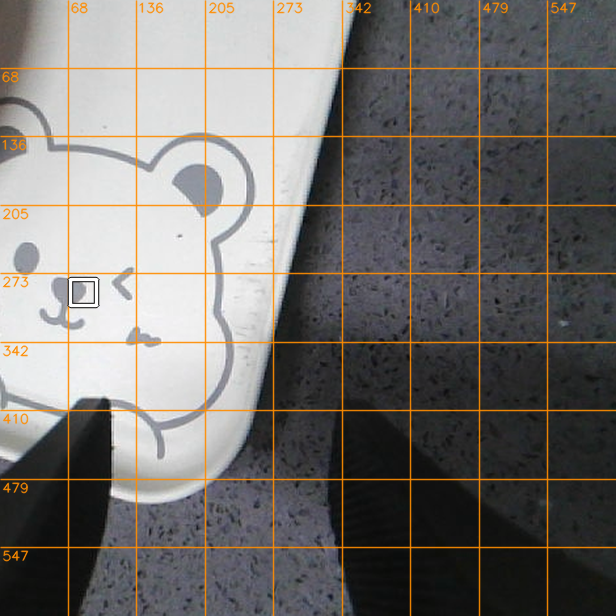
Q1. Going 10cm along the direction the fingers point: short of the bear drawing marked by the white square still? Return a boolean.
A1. False

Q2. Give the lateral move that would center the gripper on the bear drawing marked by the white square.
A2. 4.4cm to the left

